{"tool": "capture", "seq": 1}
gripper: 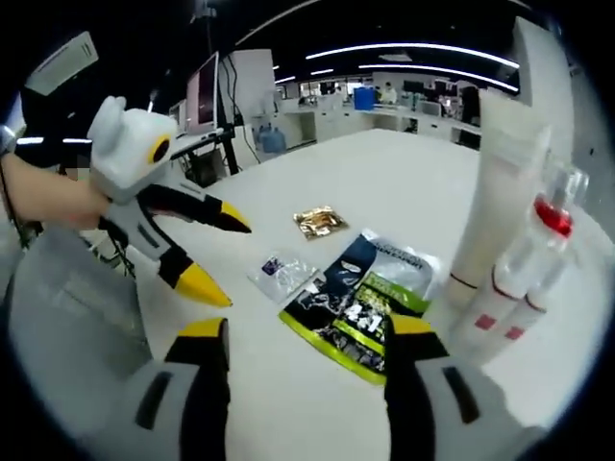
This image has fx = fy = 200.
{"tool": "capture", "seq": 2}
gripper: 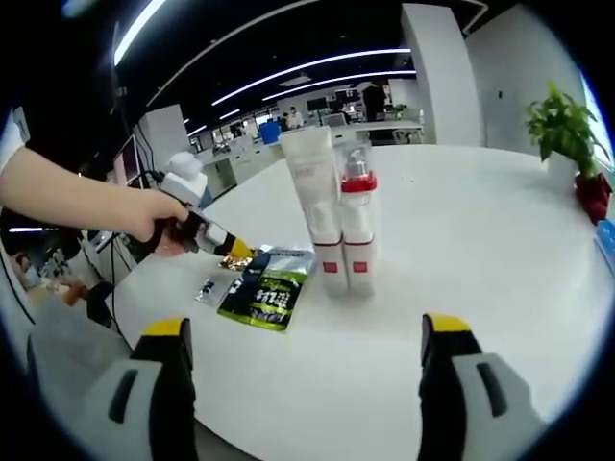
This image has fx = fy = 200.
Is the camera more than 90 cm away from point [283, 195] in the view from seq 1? No.
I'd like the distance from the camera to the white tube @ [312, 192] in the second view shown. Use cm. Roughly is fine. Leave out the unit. 22
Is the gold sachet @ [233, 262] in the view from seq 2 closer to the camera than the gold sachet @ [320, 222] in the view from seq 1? No.
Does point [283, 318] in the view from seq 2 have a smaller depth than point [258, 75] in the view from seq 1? Yes.
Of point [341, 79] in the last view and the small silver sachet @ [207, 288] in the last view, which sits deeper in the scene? point [341, 79] in the last view
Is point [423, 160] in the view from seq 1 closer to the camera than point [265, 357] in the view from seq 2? No.
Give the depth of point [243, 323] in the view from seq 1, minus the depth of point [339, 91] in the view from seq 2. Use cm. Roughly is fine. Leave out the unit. -380
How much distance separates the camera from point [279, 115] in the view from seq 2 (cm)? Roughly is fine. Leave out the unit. 500
